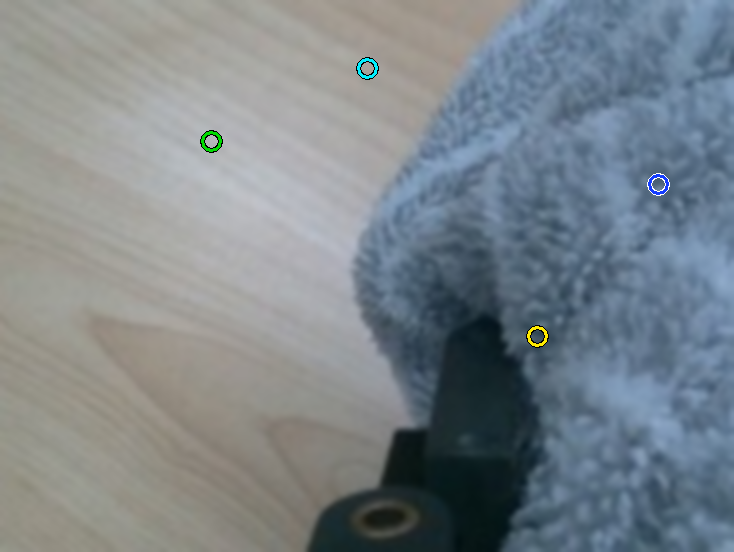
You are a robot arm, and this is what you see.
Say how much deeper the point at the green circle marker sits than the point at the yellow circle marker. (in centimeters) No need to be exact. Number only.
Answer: 18
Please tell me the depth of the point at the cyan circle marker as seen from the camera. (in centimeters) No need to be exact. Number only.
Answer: 26
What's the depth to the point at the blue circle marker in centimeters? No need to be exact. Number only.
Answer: 8
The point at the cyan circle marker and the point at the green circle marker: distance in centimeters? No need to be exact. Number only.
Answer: 5
